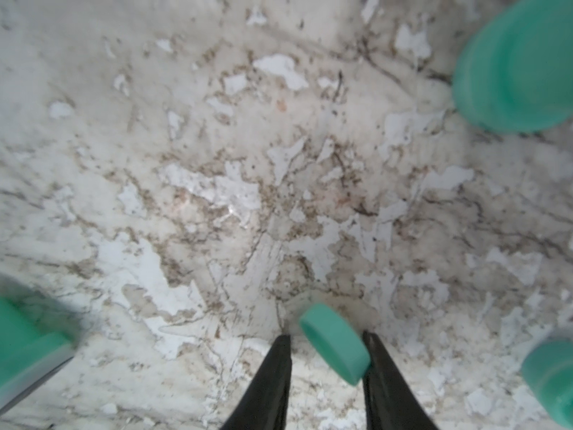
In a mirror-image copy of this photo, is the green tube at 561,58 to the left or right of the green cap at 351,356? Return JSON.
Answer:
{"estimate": "left"}
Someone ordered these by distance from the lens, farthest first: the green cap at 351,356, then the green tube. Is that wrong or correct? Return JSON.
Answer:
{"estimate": "correct"}
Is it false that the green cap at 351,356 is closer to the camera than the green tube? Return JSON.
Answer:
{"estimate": "yes"}
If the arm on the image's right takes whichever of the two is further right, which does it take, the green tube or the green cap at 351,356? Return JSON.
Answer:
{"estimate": "the green tube"}
